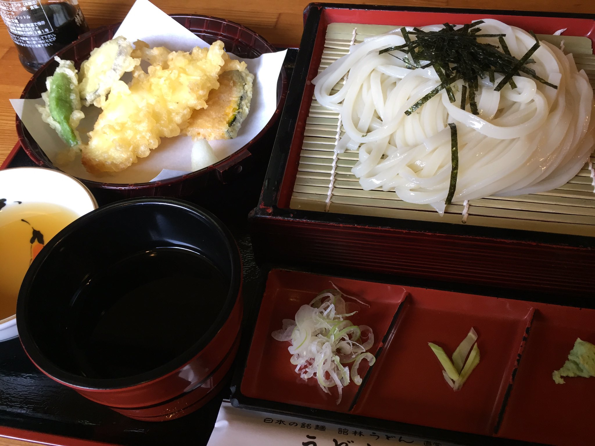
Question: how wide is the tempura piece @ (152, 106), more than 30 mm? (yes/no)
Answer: Yes

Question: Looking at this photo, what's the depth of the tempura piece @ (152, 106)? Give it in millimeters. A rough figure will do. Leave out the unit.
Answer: 388

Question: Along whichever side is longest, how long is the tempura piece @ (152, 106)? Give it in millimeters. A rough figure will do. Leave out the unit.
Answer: 122

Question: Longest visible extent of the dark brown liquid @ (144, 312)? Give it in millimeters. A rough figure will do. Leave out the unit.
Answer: 85

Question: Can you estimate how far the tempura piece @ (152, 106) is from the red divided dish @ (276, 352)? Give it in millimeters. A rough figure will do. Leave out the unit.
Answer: 183

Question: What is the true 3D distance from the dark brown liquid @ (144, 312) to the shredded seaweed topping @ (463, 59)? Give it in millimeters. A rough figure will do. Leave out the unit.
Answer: 227

